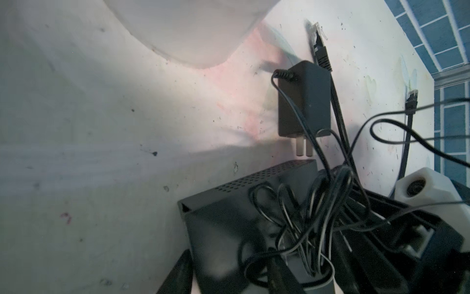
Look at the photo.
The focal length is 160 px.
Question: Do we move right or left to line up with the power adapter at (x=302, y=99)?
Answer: right

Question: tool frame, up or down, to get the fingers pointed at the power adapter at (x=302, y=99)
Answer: up

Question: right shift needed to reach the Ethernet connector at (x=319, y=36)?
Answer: yes

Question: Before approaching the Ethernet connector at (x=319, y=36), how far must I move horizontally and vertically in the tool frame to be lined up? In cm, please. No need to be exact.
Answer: right 9 cm, up 12 cm

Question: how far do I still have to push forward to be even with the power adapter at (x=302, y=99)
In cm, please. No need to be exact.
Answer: 6 cm

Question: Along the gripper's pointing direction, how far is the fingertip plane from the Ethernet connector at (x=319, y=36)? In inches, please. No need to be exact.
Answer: 5 in

